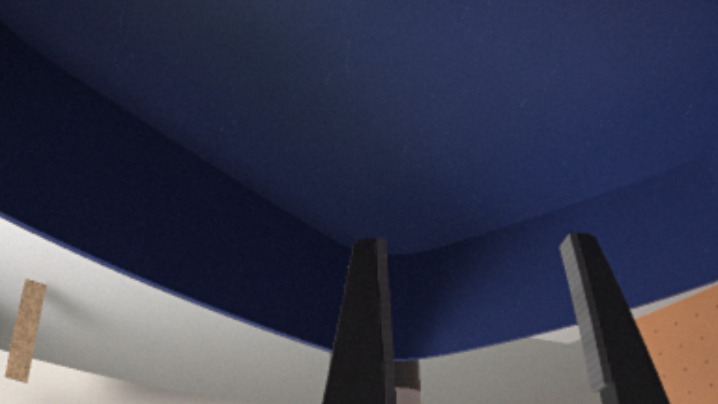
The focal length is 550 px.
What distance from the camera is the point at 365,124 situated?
214 mm

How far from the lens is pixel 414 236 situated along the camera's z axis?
0.302 metres

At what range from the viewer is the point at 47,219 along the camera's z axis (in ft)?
0.517

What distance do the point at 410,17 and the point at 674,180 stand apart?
6.81 inches

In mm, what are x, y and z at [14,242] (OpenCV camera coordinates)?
(-1314, 177, 1794)

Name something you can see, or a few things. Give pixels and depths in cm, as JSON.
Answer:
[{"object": "bin", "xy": [404, 55], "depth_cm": 18.1}]

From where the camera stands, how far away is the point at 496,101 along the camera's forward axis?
8.02 inches

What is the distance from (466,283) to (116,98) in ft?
0.664

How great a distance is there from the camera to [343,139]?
0.222 meters

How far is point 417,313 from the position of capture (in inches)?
11.91

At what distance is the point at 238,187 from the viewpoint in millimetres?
247

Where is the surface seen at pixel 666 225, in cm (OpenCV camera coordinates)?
(15.3, 1.4, 24.2)

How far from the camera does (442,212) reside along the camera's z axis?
10.97 inches
